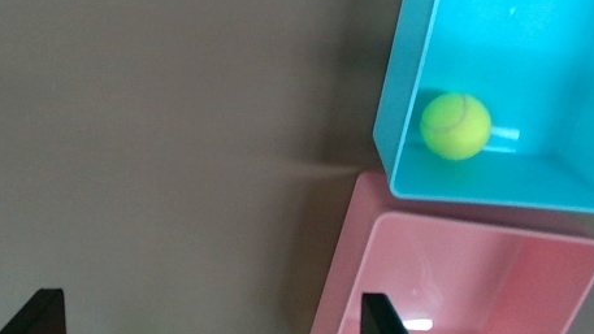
Horizontally, the tennis ball is offset from the gripper to the right.
The forward distance from the fingertips along the tool axis to the tennis ball is 0.30 metres.
Pointing the TCP at the tennis ball means moving it in the image up.
